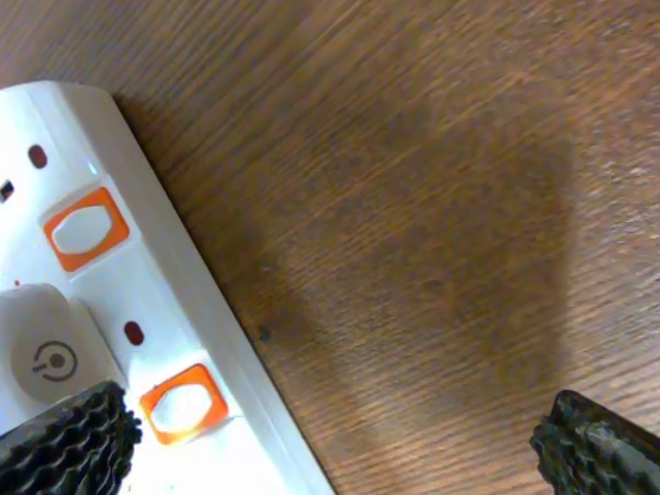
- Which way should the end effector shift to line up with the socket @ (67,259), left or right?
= left
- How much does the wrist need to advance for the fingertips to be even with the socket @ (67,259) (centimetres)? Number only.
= 3.6
